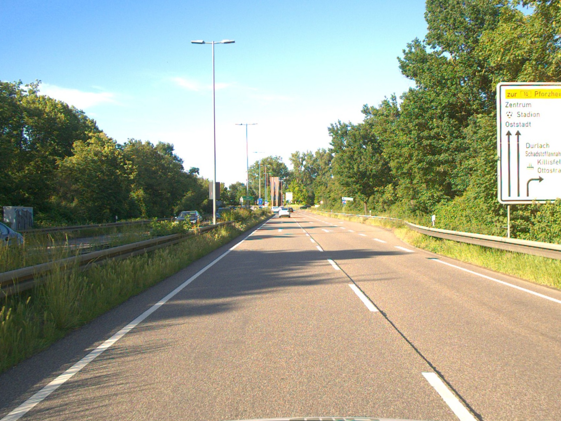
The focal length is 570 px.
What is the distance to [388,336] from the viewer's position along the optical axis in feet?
21.8

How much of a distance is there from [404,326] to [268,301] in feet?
8.52

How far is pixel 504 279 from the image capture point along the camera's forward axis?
12.1m

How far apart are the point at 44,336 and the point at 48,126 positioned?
67519 mm

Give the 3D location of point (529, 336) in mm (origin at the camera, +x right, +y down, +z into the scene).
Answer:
(2951, 1432, 6611)

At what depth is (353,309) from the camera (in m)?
8.61

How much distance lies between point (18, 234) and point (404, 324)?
19.5ft

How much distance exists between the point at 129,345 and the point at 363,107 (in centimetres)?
6744

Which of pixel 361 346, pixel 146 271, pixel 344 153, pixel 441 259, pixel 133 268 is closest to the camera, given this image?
pixel 361 346

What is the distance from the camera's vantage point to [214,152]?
31173mm

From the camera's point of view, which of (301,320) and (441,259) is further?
(441,259)

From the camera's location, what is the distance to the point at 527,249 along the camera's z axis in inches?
506

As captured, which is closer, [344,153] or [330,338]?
[330,338]

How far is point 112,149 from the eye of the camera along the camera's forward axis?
58539 millimetres

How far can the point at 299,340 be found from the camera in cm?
667

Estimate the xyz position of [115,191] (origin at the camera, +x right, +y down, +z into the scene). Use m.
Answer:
(-16.92, -1.85, 59.01)

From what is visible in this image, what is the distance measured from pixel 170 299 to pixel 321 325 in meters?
3.24

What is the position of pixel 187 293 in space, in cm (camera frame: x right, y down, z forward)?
(-166, 142, 1017)

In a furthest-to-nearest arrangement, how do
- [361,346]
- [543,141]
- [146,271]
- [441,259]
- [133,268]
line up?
[441,259] → [543,141] → [146,271] → [133,268] → [361,346]

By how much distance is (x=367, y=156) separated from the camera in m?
65.2

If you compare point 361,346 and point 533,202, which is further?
point 533,202

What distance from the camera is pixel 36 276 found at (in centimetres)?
740

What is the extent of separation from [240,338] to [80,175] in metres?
55.9
